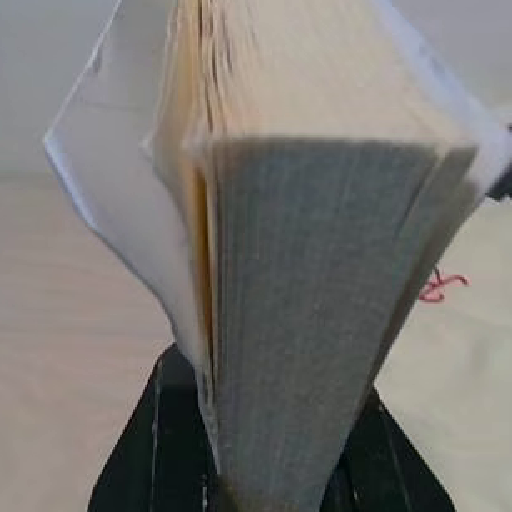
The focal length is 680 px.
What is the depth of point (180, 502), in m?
0.065
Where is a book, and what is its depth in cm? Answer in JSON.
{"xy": [299, 235], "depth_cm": 6.0}
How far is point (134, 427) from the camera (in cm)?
7.4
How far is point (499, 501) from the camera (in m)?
0.407
